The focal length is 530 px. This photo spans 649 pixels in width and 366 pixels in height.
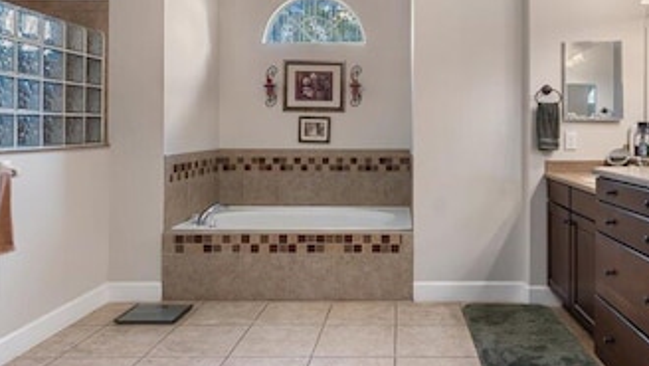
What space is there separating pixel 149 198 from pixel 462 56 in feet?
7.23

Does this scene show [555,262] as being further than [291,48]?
No

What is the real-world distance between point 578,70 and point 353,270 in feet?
6.32

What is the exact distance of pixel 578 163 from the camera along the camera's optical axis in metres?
3.13

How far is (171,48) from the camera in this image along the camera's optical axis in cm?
363

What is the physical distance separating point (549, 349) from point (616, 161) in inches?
46.8

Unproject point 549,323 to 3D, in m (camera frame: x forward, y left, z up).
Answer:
(2.93, -1.29, -0.80)

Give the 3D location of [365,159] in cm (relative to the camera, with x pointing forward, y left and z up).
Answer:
(449, -37, 21)

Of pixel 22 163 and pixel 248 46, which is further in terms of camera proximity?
pixel 248 46

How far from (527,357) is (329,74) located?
279 centimetres

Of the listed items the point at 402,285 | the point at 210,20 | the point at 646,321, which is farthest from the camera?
the point at 210,20

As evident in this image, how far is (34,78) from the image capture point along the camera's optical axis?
3.06 metres

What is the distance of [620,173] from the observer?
6.72ft

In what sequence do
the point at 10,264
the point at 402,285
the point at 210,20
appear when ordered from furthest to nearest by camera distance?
1. the point at 210,20
2. the point at 402,285
3. the point at 10,264

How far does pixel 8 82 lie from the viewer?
2.87m

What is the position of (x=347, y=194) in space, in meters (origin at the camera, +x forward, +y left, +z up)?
(4.52, -0.22, -0.09)

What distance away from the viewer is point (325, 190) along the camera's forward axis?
4.55 meters

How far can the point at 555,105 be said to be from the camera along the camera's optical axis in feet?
10.1

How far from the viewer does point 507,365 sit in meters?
2.49

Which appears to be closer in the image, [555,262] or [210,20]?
[555,262]

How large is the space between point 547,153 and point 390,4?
1975mm

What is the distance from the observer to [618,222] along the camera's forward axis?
2046 mm

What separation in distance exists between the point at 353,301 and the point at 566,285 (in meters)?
1.34
